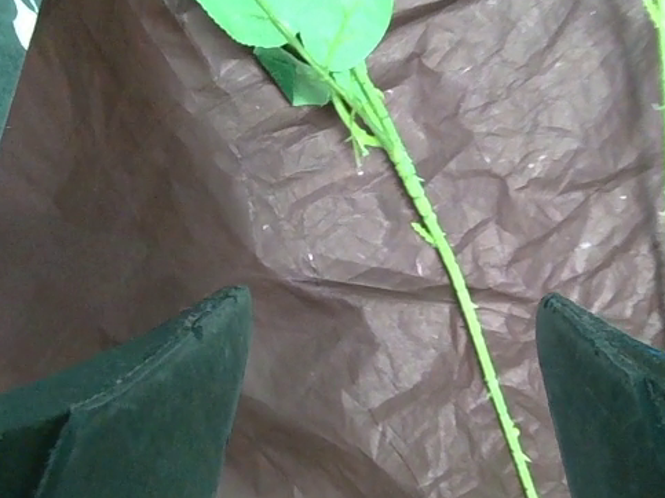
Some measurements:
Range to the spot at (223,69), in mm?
232mm
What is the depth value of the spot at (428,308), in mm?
271mm
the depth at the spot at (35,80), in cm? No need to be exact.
17cm
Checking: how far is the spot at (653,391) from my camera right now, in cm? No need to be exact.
8cm
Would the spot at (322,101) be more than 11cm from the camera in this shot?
Yes
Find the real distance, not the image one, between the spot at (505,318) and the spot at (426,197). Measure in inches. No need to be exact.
3in
